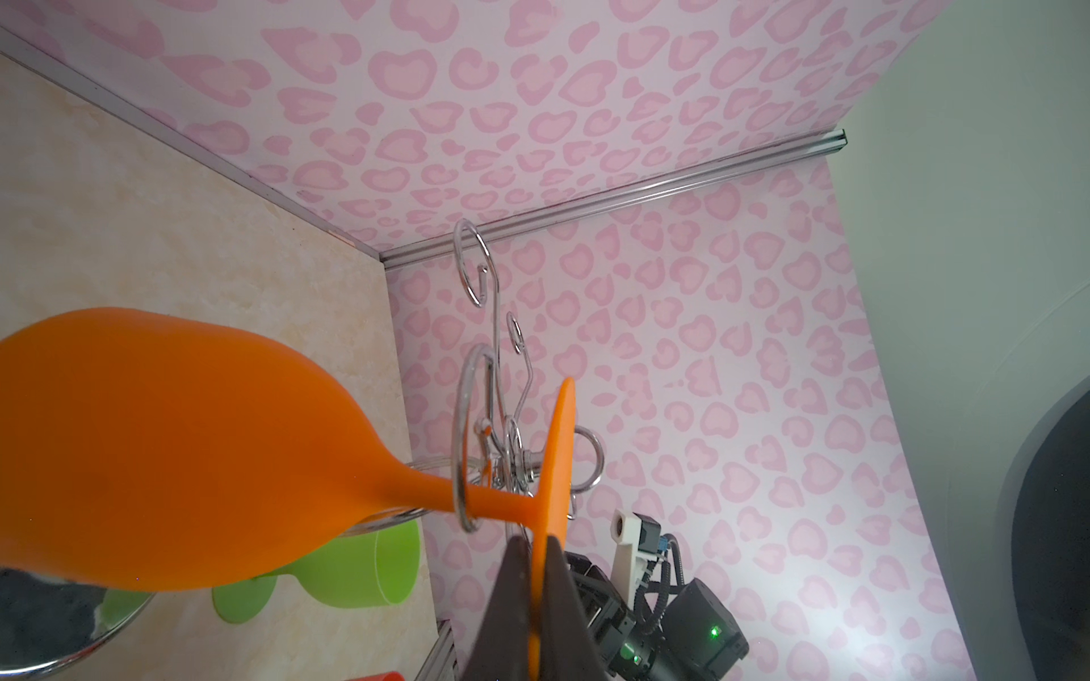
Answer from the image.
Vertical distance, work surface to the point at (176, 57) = 6.3 centimeters
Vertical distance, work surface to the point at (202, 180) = 0.0 centimeters
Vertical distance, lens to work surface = 37.0 centimeters
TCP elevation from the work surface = 34.7 centimeters
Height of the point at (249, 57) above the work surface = 11.6 centimeters
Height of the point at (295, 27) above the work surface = 17.4 centimeters
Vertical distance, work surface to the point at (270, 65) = 12.5 centimeters
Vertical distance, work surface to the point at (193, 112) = 1.7 centimeters
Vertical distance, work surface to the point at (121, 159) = 0.0 centimeters
